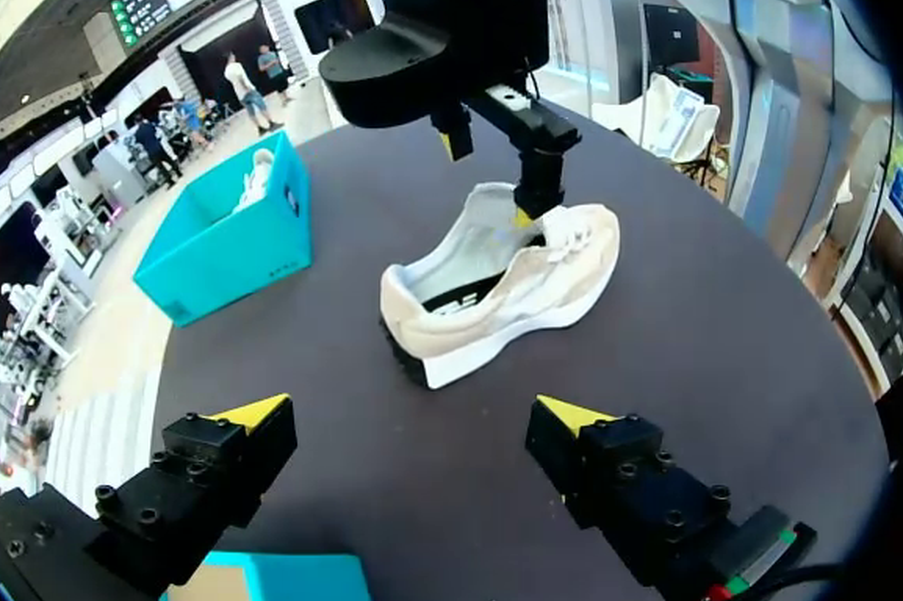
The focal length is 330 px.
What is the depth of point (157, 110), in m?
4.792
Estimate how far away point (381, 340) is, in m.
0.374
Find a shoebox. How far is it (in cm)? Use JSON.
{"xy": [210, 255], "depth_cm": 43.2}
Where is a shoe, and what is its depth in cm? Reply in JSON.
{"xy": [474, 310], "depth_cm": 26.4}
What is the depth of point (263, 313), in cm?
46.2
